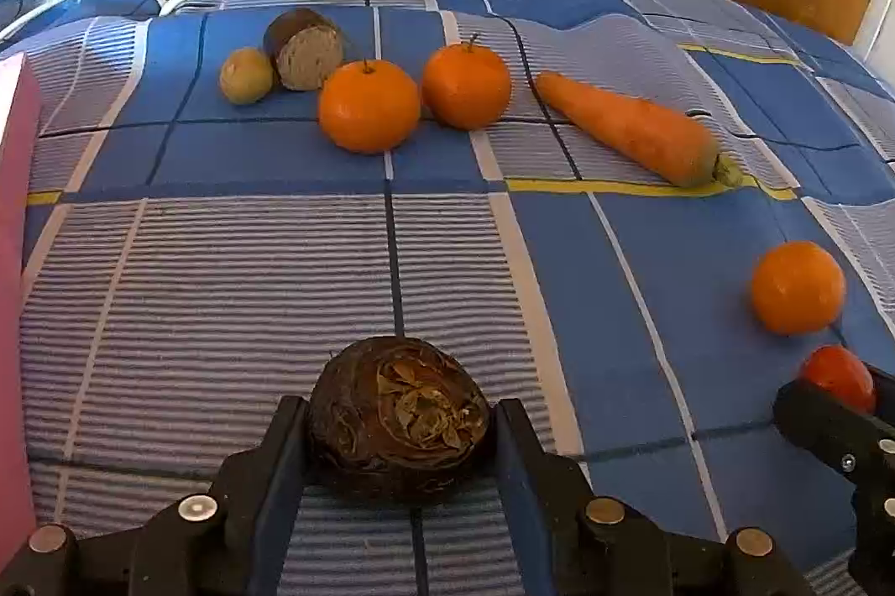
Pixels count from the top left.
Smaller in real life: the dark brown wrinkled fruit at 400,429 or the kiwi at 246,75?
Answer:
kiwi
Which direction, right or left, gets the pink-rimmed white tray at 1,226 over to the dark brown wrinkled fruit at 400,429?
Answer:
right
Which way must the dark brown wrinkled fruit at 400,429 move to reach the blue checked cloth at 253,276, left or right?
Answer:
left
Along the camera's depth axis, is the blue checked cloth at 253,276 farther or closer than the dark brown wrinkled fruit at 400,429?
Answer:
farther
